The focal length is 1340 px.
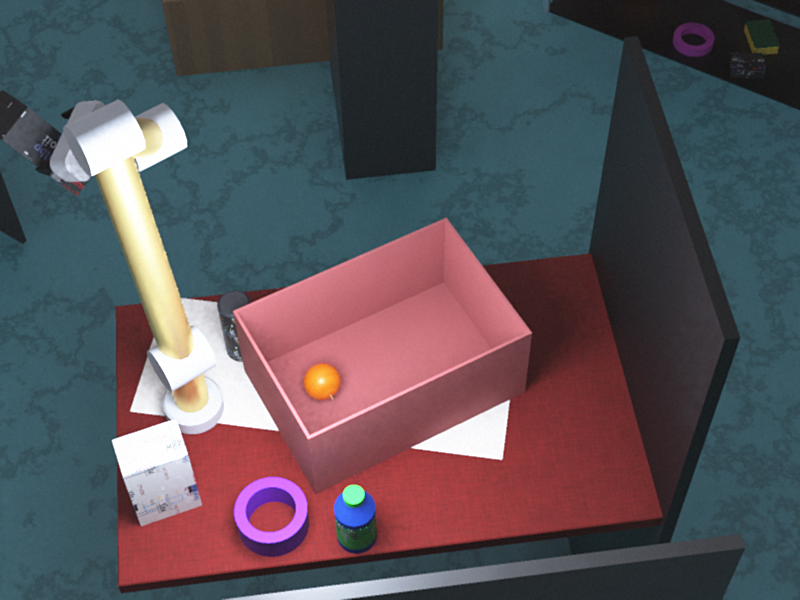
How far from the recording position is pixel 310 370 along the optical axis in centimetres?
214.1

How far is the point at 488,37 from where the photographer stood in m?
3.81

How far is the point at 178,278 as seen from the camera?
3.32 m

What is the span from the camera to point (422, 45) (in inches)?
124.17

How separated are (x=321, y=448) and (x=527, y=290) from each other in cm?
52.1

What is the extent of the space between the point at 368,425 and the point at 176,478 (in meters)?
0.29

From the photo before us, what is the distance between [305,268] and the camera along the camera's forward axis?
333.7cm

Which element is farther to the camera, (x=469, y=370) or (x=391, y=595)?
(x=469, y=370)

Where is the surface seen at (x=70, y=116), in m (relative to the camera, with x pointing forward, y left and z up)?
(2.016, 0.495, 0.275)

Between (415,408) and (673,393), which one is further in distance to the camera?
(415,408)

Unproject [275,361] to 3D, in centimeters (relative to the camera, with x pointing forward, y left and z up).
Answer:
(221.6, 20.5, -10.1)

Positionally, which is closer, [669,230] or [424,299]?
[669,230]

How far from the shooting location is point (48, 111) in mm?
3664

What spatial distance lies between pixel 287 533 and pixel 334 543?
8.3cm

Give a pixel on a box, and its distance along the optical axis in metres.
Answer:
(157, 472), 1.944 metres

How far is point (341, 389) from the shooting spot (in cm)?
218.3

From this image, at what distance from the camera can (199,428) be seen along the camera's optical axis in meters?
2.12

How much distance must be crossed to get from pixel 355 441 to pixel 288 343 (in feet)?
0.87
